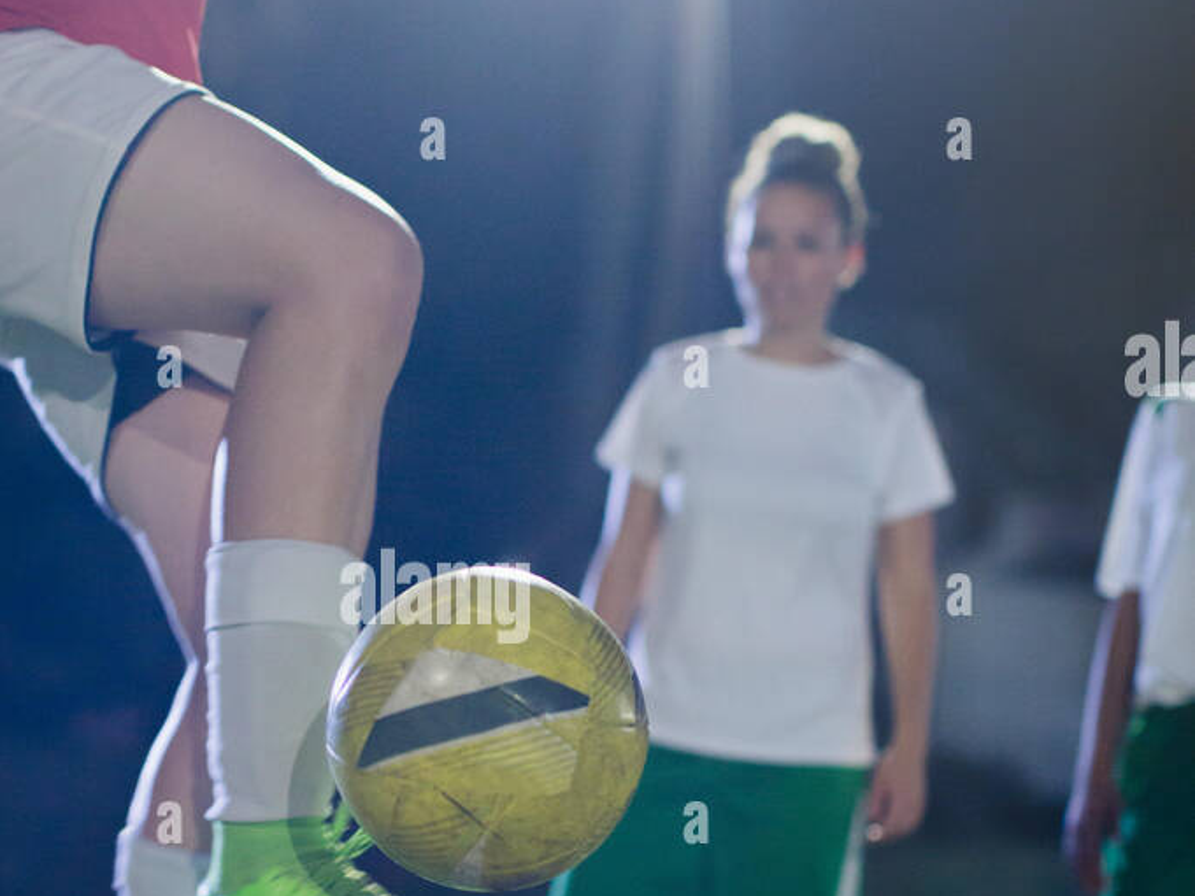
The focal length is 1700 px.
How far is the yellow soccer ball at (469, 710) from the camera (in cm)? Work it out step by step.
Edges: (487, 566), (487, 894)
Actual size ≈ 30.2 cm
Size in pixels = 894 − 566 = 328 px
Distance from the camera = focal length × actual size ÷ size in pixels = 1700 × 30.2 ÷ 328 = 156.5 cm
